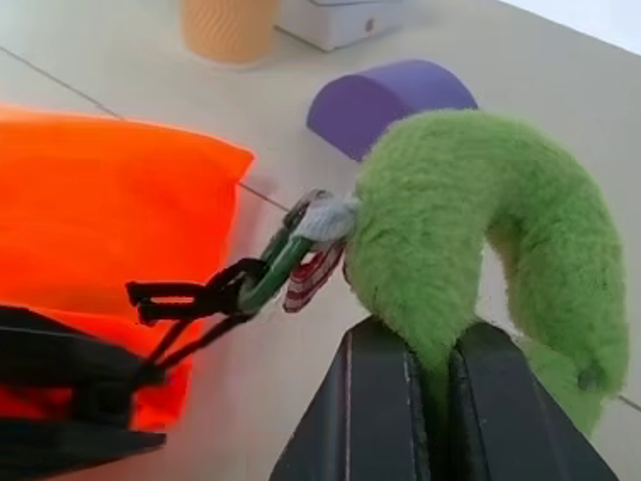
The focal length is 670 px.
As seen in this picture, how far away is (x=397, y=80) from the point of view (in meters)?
0.371

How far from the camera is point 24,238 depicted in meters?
0.261

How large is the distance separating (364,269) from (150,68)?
38.3cm

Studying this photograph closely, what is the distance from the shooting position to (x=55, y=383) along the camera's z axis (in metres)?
0.195

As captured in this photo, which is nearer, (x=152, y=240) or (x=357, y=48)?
(x=152, y=240)

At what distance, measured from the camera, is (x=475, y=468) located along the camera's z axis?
0.062 meters

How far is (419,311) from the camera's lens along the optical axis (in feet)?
0.277

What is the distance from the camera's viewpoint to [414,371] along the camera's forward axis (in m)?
0.076

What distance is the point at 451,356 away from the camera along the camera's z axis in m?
0.081

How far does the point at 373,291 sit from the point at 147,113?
0.334 metres

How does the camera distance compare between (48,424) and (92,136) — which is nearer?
(48,424)

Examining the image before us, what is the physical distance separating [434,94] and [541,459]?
0.322 metres

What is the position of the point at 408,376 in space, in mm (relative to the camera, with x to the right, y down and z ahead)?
(10, 15, 74)

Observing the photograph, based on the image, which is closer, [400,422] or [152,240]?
[400,422]

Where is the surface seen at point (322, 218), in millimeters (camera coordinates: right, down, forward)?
(0, -3, 92)

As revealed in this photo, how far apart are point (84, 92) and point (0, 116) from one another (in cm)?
9.3

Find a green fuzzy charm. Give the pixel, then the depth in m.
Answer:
(493,209), 0.100 m

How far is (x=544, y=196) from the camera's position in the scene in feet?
0.342
